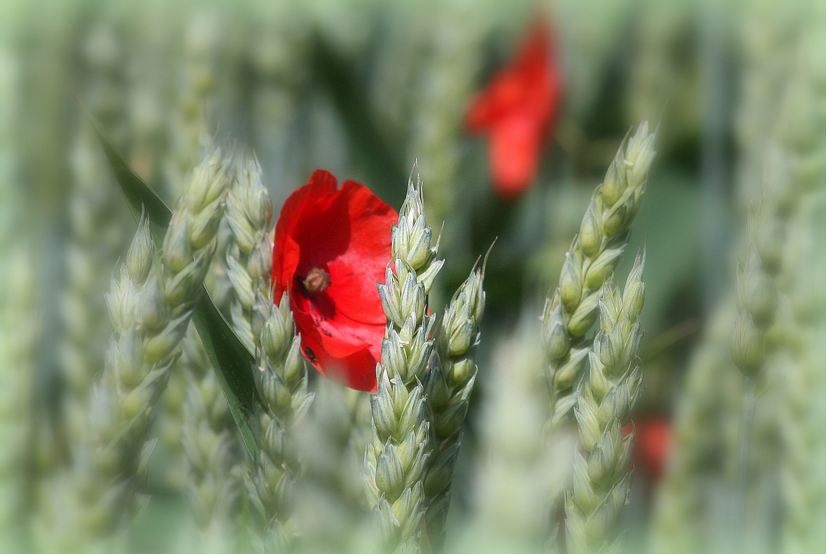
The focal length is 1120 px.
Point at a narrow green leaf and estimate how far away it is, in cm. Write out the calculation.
Location: (205, 309)
Opposite edges: (78, 100), (257, 452)
Size in the image = √((257 − 78)² + (452 − 100)²) = 395 px
Real size ≈ 9.5 cm
Distance from the camera = focal length × real size / size in the image = 1120 × 9.5 / 395 = 26.9 cm
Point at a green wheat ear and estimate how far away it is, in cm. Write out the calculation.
Location: (591, 268)
Opposite edges: (549, 427), (643, 121)
Size in the image = √((643 − 549)² + (427 − 121)²) = 320 px
Real size ≈ 7.4 cm
Distance from the camera = focal length × real size / size in the image = 1120 × 7.4 / 320 = 25.9 cm
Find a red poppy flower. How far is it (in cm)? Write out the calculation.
Location: (335, 275)
Opposite edges: (325, 171), (349, 386)
Size in the image = √((349 − 325)² + (386 − 171)²) = 216 px
Real size ≈ 6.3 cm
Distance from the camera = focal length × real size / size in the image = 1120 × 6.3 / 216 = 32.7 cm
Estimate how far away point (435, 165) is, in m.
0.408
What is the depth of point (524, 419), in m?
0.226
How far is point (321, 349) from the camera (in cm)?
29.7
